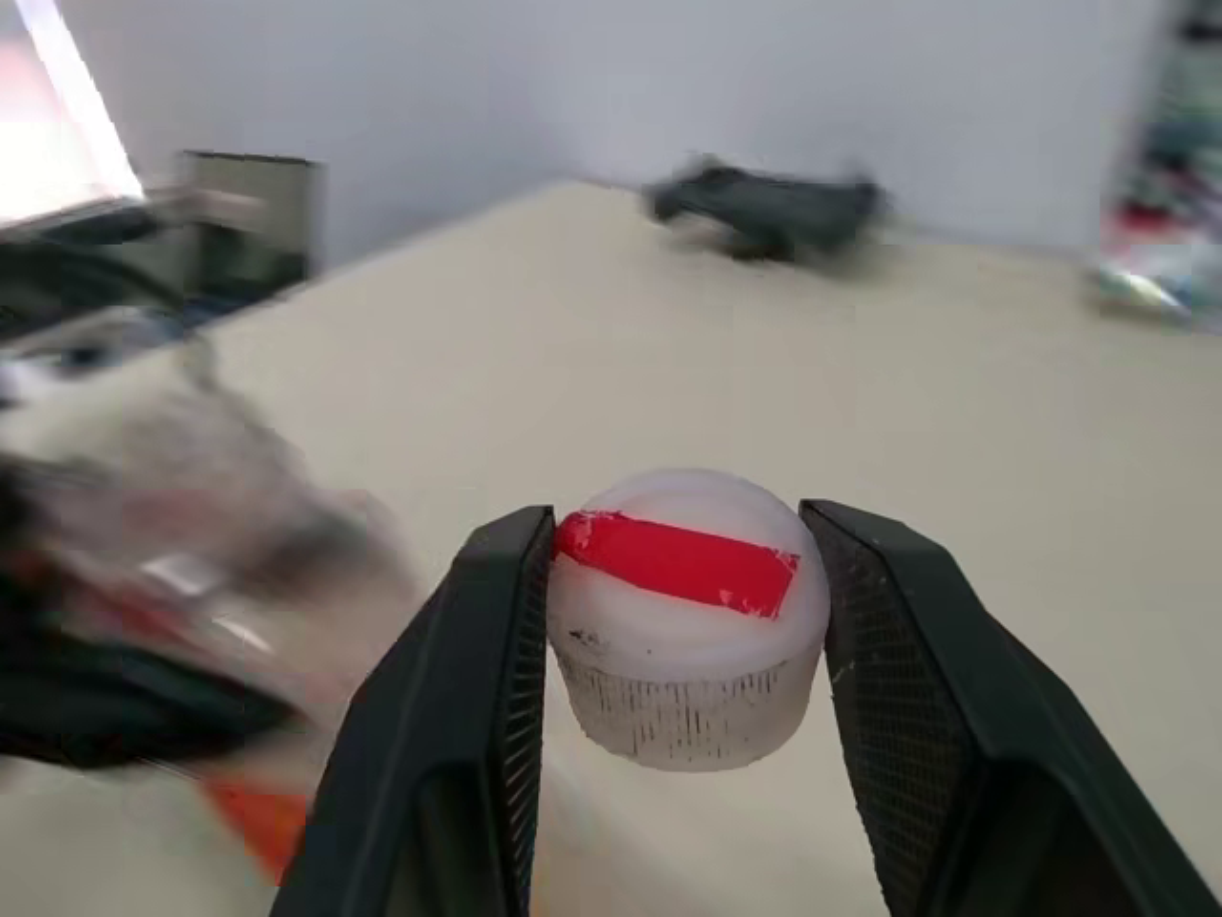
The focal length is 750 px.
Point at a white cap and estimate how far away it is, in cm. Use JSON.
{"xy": [688, 612], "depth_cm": 8.1}
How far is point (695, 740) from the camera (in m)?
0.086
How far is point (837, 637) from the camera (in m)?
0.084
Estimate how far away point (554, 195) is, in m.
0.878
